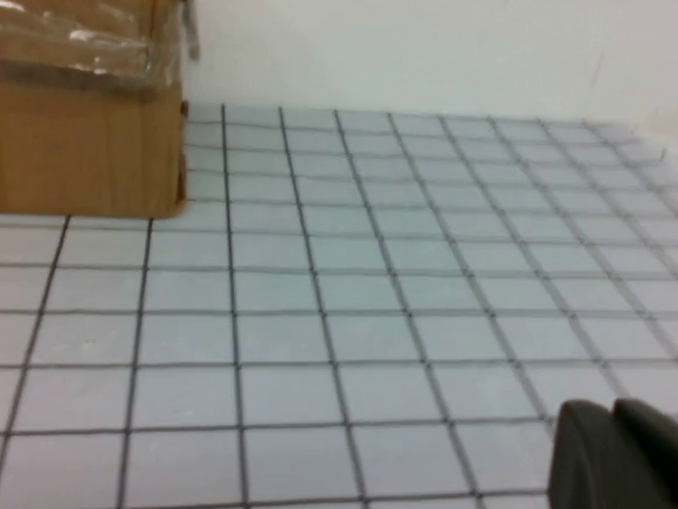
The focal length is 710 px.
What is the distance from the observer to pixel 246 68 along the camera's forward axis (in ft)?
1.855

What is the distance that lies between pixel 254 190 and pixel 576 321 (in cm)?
21.9

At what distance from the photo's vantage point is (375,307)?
38.9cm

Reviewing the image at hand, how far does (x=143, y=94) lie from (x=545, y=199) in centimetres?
29.5

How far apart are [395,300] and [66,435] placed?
18.5 cm

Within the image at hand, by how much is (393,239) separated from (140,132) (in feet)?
0.541

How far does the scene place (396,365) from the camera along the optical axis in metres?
0.353

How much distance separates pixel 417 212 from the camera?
0.482 meters

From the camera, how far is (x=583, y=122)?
647 millimetres

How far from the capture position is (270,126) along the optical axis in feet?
1.829

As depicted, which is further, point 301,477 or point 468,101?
point 468,101

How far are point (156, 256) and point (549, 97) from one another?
1.280 ft

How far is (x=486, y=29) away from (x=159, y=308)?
0.368m

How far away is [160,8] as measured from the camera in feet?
1.143

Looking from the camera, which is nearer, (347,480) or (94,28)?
(347,480)

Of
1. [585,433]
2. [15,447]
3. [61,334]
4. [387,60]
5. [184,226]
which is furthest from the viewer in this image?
[387,60]

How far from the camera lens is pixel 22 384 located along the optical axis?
1.020 ft

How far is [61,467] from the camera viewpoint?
0.280 metres

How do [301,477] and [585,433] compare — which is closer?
[585,433]

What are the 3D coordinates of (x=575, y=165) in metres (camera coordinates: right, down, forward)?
(0.189, -0.071, 0.575)

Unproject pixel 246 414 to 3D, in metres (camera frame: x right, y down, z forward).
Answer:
(-0.041, 0.071, 0.314)

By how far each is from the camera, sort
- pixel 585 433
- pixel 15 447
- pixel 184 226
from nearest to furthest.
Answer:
pixel 585 433
pixel 15 447
pixel 184 226

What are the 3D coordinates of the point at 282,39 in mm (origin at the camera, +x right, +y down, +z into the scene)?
(-44, -168, 557)
